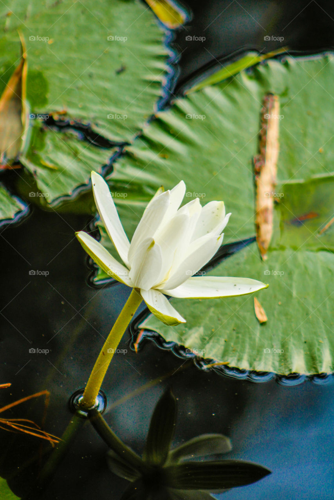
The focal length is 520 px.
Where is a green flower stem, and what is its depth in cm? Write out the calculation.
Pixel: (109, 350)
Endpoints: (83, 407), (136, 291)
Span in the image = √((136 − 83)² + (407 − 291)²) = 128 px
True span ≈ 7.2 cm
Depth = focal length × true span / span in the image = 520 × 7.2 / 128 = 29.2 cm
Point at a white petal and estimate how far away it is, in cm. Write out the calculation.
Pixel: (215, 287)
Endpoints: (161, 291), (267, 285)
Span in the image = √((267 − 161)² + (291 − 285)²) = 106 px
True span ≈ 5.9 cm
Depth = focal length × true span / span in the image = 520 × 5.9 / 106 = 28.9 cm
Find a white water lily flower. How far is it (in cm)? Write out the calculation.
Pixel: (165, 250)
Endpoints: (98, 212), (264, 287)
Span in the image = √((264 − 98)² + (287 − 212)²) = 182 px
True span ≈ 9.7 cm
Depth = focal length × true span / span in the image = 520 × 9.7 / 182 = 27.7 cm
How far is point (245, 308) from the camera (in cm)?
36.1
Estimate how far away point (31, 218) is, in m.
0.404
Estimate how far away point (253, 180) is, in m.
0.400
